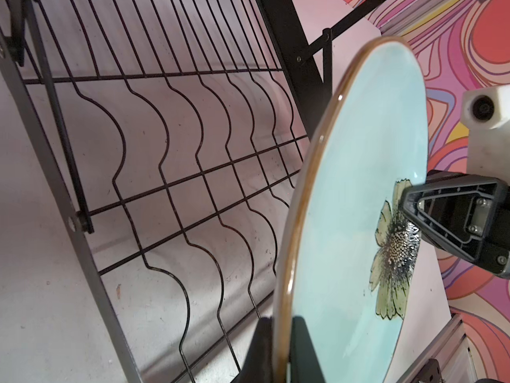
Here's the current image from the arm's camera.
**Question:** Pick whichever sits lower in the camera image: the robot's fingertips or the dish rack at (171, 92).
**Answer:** the robot's fingertips

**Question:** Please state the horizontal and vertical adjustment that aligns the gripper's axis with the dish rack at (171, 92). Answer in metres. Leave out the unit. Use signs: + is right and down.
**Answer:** -0.097, -0.046

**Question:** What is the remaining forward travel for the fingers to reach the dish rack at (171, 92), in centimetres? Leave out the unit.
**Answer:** 19.7

